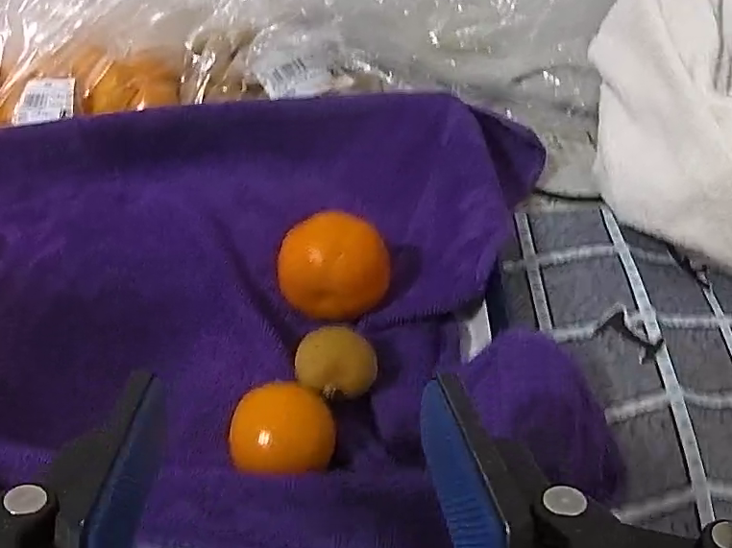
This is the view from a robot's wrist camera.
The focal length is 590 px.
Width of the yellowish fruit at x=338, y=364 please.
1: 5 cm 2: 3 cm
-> 2
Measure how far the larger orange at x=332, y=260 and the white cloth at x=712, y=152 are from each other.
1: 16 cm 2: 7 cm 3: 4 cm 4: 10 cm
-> 1
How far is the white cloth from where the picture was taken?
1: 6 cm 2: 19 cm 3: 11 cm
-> 2
